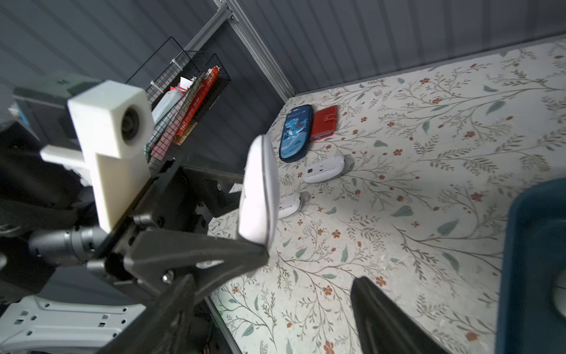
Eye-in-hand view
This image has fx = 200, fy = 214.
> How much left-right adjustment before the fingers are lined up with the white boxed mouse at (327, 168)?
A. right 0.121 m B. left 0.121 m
A.
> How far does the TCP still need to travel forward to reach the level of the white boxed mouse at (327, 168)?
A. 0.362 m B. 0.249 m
A.
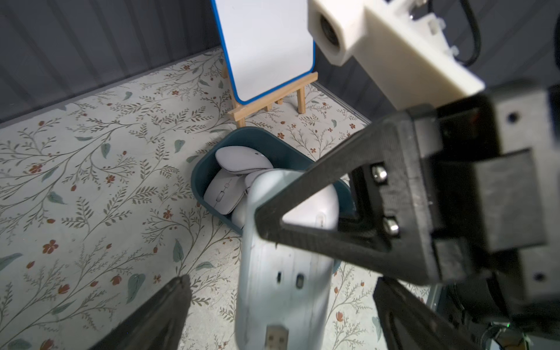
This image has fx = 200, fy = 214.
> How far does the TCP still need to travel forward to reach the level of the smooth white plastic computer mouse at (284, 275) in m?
0.006 m.
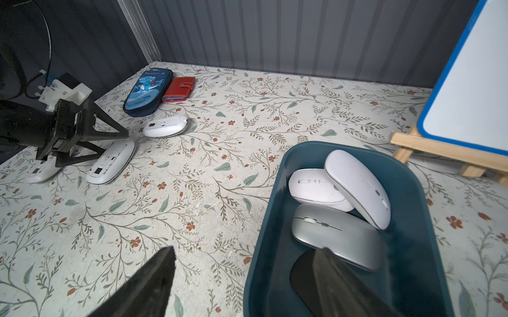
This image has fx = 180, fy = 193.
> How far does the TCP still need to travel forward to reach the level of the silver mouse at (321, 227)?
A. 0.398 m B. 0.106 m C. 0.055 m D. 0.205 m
B.
